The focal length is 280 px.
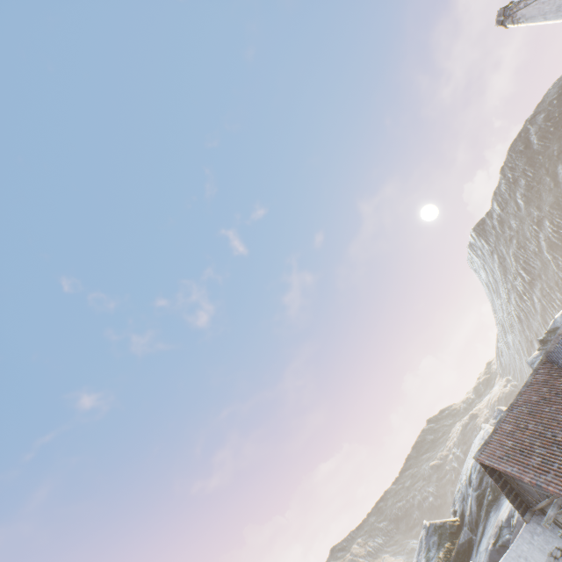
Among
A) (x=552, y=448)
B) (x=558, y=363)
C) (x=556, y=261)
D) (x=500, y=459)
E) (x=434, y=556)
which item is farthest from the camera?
(x=556, y=261)

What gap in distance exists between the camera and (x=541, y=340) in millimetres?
29984

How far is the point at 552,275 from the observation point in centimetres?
7869

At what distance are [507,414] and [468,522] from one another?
19377mm

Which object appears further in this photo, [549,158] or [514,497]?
[549,158]

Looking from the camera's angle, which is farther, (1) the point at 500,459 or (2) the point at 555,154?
(2) the point at 555,154

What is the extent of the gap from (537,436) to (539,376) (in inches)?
172

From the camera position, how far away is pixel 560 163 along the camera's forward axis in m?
75.9

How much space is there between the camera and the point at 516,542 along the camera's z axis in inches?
583

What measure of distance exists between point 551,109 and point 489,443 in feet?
356

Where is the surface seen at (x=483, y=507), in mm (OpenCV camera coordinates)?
(18289, 20511, 25391)

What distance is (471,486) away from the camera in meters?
27.5

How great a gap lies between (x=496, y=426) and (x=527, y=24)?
18.5 metres

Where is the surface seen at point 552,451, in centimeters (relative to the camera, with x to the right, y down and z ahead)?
(1233, 775, 1275)

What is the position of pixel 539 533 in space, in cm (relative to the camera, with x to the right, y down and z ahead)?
(1351, 1319, 1468)

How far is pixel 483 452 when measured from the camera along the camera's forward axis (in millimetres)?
14898

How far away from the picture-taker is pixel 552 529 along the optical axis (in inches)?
574

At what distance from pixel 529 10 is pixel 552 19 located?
0.85m

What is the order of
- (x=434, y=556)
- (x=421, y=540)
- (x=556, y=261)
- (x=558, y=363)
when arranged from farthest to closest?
(x=556, y=261), (x=421, y=540), (x=434, y=556), (x=558, y=363)

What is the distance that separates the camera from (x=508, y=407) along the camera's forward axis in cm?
1605

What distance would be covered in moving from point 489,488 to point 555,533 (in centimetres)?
1372

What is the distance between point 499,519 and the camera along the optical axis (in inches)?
862
